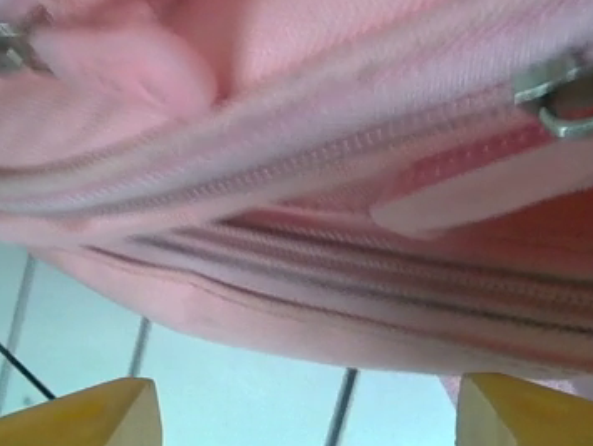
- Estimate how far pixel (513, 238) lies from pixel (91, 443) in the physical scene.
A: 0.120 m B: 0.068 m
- B
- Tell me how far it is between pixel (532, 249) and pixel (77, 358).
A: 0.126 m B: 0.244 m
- B
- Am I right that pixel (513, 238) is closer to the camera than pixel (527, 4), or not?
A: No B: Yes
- A
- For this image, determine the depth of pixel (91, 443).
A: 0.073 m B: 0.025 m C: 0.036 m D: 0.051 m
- A
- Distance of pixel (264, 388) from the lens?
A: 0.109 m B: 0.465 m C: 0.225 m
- C
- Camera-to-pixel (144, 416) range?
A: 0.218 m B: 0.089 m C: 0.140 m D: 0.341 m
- B
